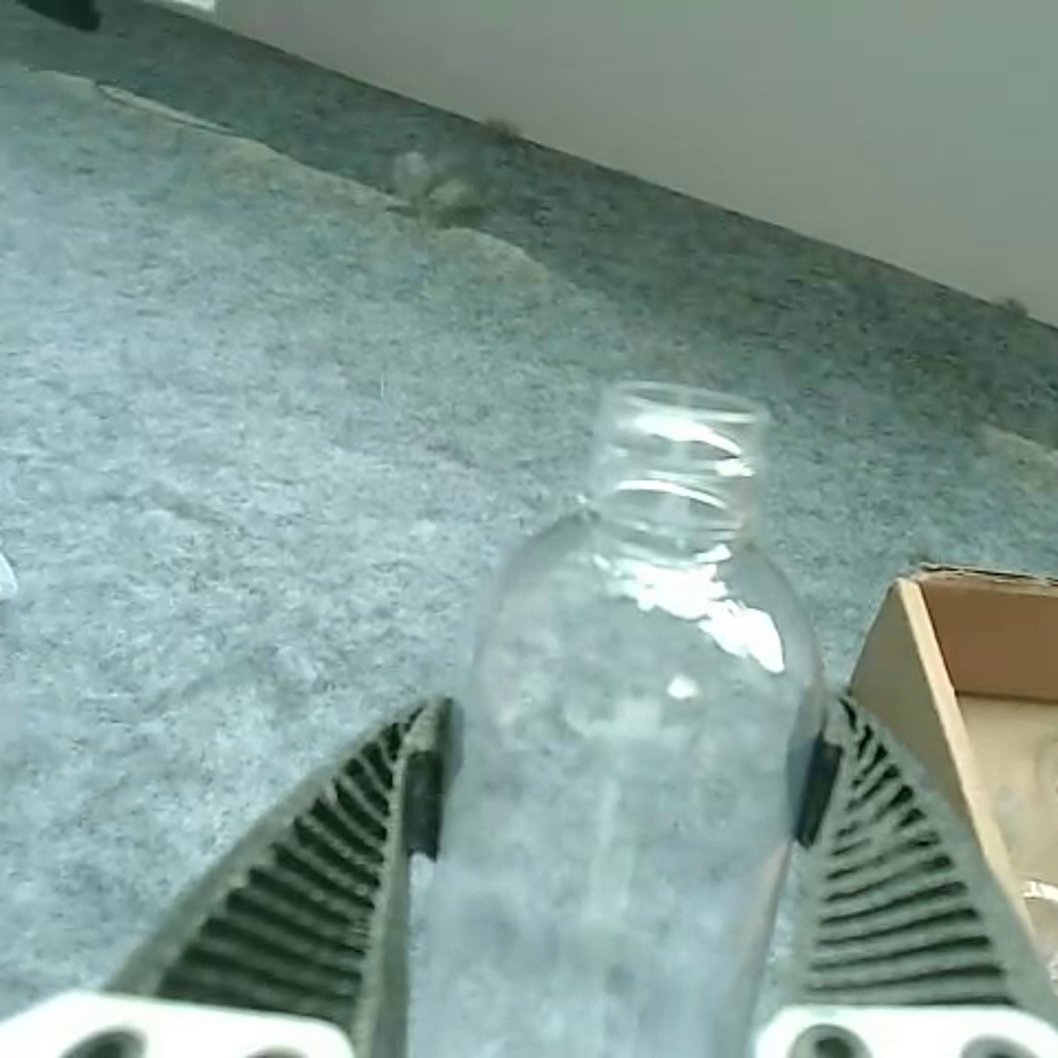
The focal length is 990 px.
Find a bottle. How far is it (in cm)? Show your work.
Pixel: (640, 717)
Edges: (462, 707), (805, 764)
Span in the image = √((805 - 462)² + (764 - 707)²) = 348 px
Actual span ≈ 4.1 cm
Distance = focal length × actual span / span in the image = 990 × 4.1 / 348 = 11.7 cm
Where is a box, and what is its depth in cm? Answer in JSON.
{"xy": [977, 660], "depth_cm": 25.5}
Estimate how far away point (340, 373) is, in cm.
32.3
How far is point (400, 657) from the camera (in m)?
0.25
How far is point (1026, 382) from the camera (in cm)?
38.8
